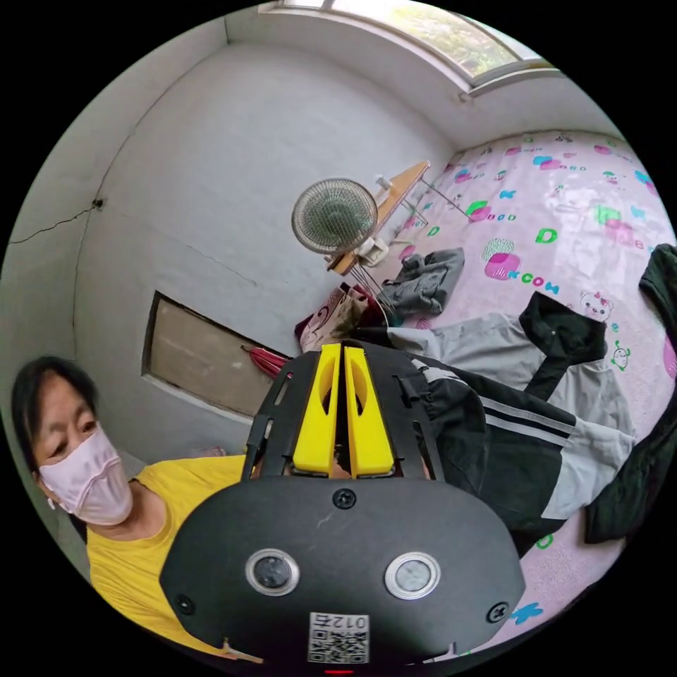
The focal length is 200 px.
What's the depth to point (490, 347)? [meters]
0.438 m

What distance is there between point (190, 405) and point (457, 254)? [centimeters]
238.1 cm

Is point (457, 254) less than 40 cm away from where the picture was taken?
nope

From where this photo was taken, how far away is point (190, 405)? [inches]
62.8 in

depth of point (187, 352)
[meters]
1.439 m

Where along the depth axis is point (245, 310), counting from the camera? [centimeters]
141.0 cm

